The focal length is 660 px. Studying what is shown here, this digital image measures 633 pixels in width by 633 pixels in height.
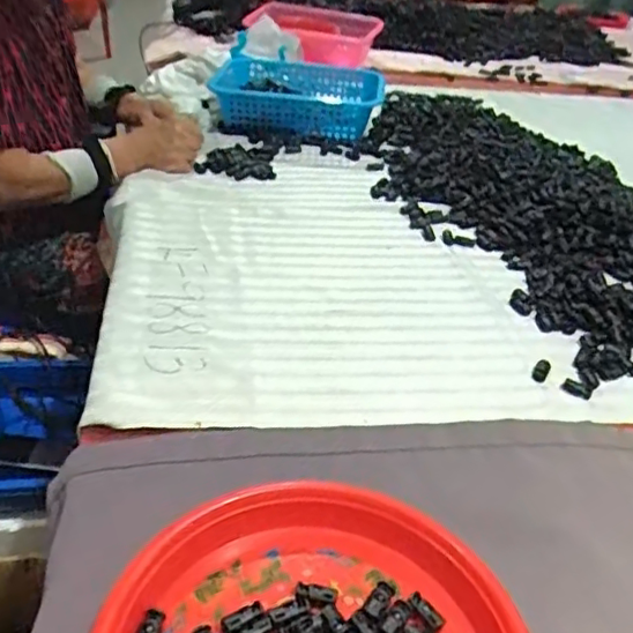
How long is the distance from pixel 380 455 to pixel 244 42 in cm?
127.4

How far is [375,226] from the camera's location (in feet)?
2.954

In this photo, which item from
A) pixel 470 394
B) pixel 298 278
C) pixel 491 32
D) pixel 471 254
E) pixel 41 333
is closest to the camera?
pixel 470 394

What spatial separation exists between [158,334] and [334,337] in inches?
7.09

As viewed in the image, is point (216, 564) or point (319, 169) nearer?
point (216, 564)

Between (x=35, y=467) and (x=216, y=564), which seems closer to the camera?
(x=216, y=564)

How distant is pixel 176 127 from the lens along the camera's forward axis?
3.287ft

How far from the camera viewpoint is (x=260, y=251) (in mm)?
824

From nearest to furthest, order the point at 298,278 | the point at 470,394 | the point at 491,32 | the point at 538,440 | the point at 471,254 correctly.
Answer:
1. the point at 538,440
2. the point at 470,394
3. the point at 298,278
4. the point at 471,254
5. the point at 491,32

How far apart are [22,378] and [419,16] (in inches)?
59.30

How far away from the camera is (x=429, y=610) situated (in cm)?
43.3

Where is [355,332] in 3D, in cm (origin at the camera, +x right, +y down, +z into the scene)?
(4.2, 1.7, 71.4)

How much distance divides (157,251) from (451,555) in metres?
0.514

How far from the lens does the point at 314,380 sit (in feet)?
2.062

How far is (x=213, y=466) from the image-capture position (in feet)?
1.721

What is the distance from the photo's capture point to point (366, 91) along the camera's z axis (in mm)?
1343

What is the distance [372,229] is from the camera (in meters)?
0.896

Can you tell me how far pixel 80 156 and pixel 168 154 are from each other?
0.139 metres

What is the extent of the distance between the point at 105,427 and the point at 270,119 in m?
0.768

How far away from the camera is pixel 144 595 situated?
41.3 centimetres

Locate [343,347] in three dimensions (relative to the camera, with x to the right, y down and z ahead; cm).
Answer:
(2.8, 3.2, 68.7)

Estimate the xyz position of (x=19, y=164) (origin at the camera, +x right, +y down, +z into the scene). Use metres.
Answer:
(-0.387, -0.198, 0.864)

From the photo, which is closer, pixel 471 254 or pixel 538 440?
pixel 538 440
